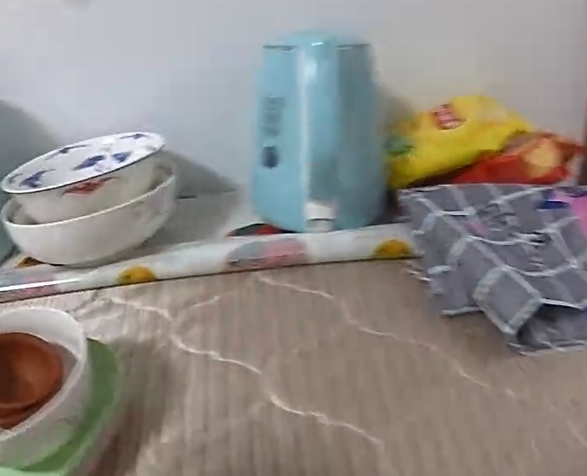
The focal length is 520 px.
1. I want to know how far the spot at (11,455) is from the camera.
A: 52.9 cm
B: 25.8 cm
B
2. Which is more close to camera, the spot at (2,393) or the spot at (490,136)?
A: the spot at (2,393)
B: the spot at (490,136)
A
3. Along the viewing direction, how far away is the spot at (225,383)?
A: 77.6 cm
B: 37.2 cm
B
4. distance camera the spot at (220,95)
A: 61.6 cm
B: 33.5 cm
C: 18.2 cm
A
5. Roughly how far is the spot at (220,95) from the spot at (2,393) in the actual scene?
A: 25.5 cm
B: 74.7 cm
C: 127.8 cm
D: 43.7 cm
D
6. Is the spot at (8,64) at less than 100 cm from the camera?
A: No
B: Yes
B
